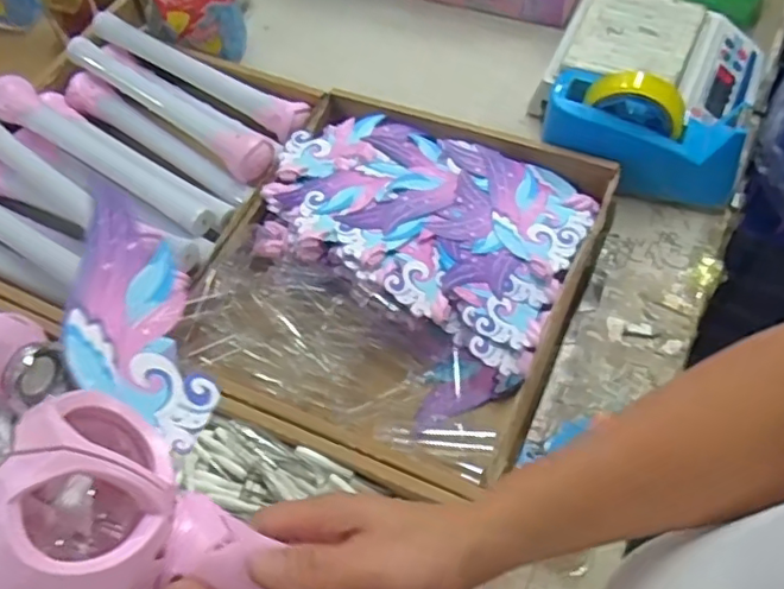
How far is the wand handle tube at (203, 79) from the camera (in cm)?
82.9
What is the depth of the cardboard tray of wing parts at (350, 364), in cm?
68.3
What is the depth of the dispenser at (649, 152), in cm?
70.7
